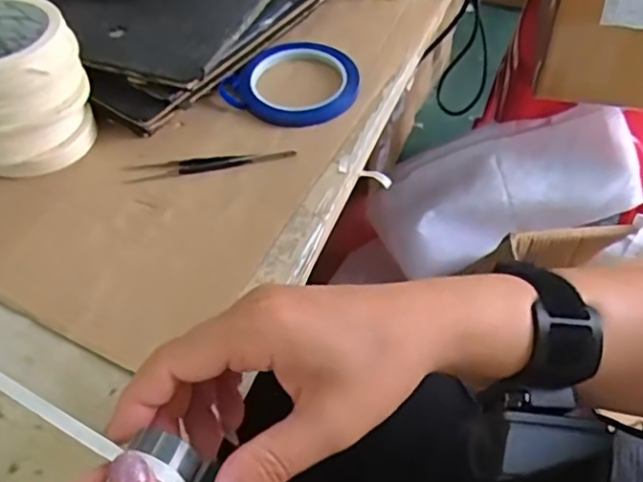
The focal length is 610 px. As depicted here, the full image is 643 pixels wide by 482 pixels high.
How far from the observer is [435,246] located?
103.7cm

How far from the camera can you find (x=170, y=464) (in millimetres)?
226

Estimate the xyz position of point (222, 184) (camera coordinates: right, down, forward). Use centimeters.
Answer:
(-7.3, -4.2, 45.2)

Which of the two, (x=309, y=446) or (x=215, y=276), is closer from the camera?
(x=309, y=446)

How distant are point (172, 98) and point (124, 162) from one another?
6.3 cm

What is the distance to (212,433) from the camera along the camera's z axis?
0.917 feet

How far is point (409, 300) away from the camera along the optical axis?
10.48 inches

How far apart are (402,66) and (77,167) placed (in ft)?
0.949

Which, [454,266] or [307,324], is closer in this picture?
[307,324]

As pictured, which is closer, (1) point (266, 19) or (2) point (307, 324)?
(2) point (307, 324)

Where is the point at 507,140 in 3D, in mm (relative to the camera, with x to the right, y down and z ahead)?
(292, -158, 959)

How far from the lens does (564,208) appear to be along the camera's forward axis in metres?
0.972

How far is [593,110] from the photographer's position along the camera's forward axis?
895mm

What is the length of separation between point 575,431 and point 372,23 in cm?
43.7

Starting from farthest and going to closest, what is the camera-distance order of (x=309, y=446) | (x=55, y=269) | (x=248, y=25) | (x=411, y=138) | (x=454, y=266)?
(x=411, y=138), (x=454, y=266), (x=248, y=25), (x=55, y=269), (x=309, y=446)

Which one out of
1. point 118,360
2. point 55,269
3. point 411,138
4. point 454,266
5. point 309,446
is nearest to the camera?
point 309,446

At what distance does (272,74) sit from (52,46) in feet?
0.620

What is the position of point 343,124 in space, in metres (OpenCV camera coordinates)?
(0.018, -0.095, 0.498)

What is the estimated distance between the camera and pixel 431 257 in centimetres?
104.6

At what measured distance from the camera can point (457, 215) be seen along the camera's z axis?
3.315 ft

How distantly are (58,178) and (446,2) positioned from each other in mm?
398

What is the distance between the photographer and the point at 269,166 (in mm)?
462

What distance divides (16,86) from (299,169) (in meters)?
0.201
